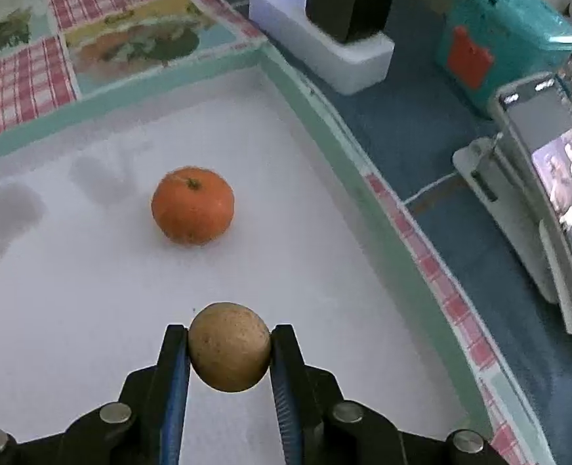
Is pixel (479, 390) less than 6 cm from the camera?
=> nope
What depth does the camera see pixel (358, 136) at in cm?
=> 23.5 cm
For this image, determine the depth of pixel (56, 113). (Unit: cm)
=> 18.4 cm
depth of pixel (481, 199) relative to pixel (31, 245), how much more
(Unit: cm)
=> 4.5 cm
Could you tell me how far apart pixel (77, 112) and pixel (31, 245) really are in cm?
=> 7.6 cm
I want to know how far pixel (124, 194) is from the camera. (Unit: cm)
=> 19.5 cm
Estimate depth: pixel (77, 112). (Unit: cm)
=> 19.0 cm
